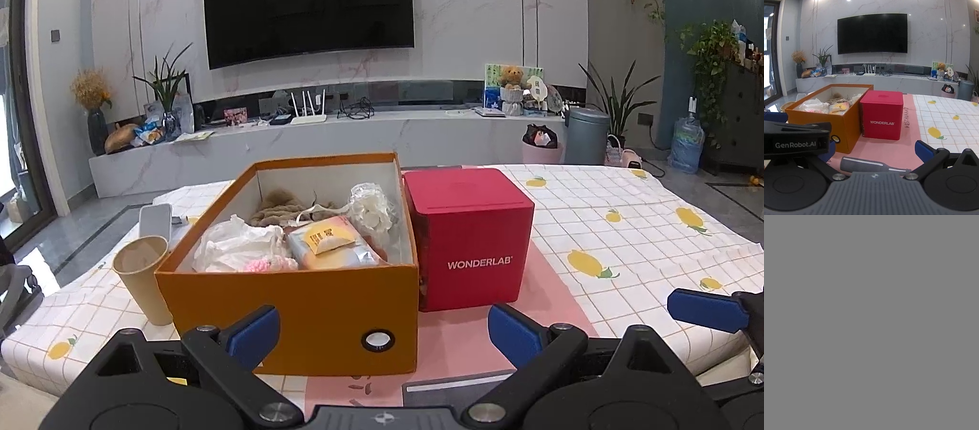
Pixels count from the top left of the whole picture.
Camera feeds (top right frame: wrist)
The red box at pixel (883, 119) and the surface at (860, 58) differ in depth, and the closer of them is the red box at pixel (883, 119).
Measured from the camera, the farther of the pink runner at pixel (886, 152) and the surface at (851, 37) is the surface at (851, 37).
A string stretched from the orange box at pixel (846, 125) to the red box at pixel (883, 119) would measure 0.10 m.
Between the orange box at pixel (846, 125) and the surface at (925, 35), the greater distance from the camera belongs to the surface at (925, 35).
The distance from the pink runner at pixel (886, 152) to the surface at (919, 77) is 1.82 m.
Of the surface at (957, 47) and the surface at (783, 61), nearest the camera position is the surface at (957, 47).
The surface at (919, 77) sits 1.84 m from the camera.
